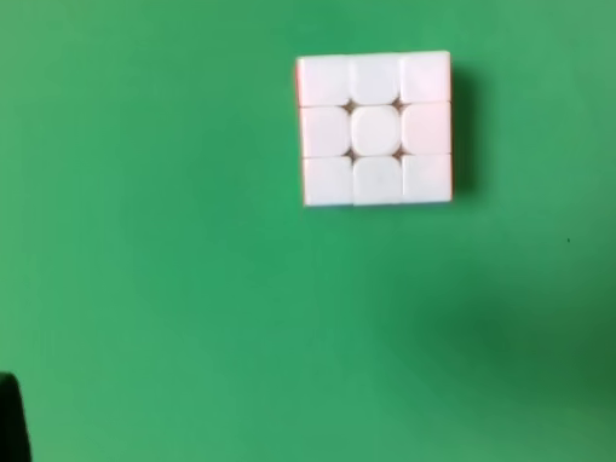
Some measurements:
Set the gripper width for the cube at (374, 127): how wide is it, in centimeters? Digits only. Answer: 5.7
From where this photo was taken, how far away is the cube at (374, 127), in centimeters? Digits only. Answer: 28.0
